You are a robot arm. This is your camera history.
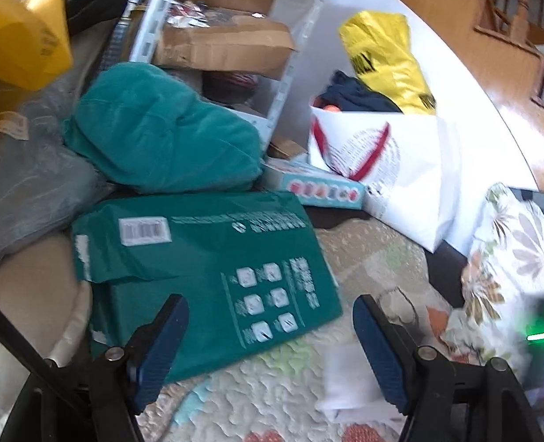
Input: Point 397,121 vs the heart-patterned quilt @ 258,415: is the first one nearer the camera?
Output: no
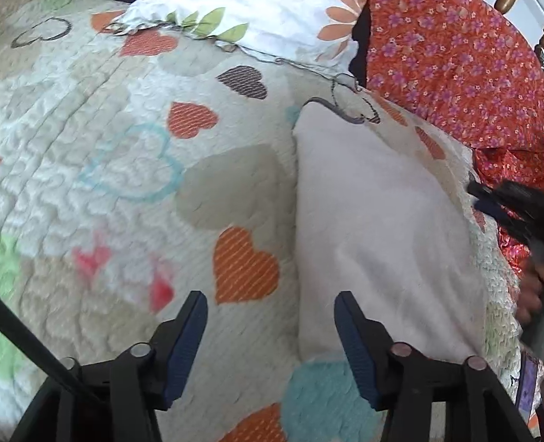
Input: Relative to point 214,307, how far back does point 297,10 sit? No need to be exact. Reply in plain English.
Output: Point 297,10 sits 16 centimetres further back.
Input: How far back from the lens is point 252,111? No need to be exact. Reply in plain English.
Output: Roughly 31 centimetres.
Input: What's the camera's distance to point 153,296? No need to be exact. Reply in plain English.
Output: Roughly 16 centimetres from the viewpoint.
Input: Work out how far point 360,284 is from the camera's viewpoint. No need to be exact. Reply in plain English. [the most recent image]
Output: It's roughly 18 centimetres from the lens.
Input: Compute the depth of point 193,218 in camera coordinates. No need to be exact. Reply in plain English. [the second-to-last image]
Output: About 32 centimetres from the camera.
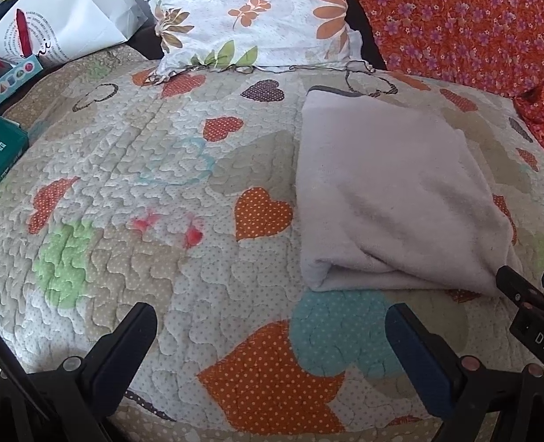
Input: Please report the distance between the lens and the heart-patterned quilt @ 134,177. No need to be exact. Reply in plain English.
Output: Estimated at 28 centimetres.
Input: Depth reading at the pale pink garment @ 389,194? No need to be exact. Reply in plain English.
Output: The depth is 20 centimetres.
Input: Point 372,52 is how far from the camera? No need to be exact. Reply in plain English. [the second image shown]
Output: It's 47 centimetres away.
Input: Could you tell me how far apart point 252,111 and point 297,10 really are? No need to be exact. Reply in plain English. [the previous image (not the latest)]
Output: My estimate is 21 centimetres.
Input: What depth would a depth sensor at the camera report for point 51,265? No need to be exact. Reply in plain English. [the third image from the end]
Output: 19 centimetres, roughly.
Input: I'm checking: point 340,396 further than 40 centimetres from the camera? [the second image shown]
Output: no
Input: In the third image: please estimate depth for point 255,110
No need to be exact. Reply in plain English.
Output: The camera is 37 centimetres from point 255,110.
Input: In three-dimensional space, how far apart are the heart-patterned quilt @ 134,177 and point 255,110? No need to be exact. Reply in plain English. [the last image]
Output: 20 centimetres
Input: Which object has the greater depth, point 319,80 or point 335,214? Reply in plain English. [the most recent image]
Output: Point 319,80, I'd say.
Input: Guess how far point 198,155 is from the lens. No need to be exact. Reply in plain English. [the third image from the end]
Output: Around 37 centimetres.
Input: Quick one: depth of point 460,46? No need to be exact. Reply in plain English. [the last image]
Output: 42 centimetres from the camera.
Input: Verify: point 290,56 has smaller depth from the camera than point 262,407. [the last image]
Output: no
